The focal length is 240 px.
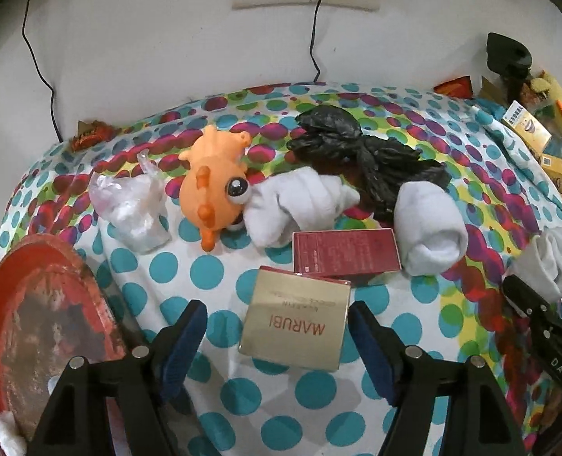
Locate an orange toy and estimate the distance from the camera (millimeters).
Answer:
[214, 178], 132 millimeters

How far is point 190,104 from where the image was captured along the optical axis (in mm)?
262

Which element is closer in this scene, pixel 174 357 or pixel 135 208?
pixel 174 357

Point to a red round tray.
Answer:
(42, 319)

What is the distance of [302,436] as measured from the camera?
102mm

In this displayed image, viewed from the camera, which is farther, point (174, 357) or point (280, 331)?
point (280, 331)

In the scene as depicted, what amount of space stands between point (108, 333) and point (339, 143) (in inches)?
7.75

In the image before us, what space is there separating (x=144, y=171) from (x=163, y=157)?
0.043 m

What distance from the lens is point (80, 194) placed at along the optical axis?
20.0 centimetres

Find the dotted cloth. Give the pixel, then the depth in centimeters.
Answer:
(218, 264), 16.0 centimeters

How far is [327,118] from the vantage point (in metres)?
0.168

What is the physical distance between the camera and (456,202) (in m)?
0.180

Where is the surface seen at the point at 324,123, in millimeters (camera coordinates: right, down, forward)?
(33, -79, 168)

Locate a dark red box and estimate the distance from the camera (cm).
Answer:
(345,252), 13.1 cm

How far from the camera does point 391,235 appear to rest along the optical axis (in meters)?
0.135

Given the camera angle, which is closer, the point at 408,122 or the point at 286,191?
the point at 286,191

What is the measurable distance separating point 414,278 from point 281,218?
0.104 metres

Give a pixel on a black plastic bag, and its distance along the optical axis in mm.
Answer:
[363,151], 164 mm

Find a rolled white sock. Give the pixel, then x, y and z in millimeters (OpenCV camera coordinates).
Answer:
(430, 227), at (80, -1, 112)

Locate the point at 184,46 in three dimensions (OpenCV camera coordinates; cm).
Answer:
(-10.8, -21.0, 20.1)

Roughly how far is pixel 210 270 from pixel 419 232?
0.134 m

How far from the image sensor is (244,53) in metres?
0.228

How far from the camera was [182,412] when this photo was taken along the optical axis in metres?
0.108
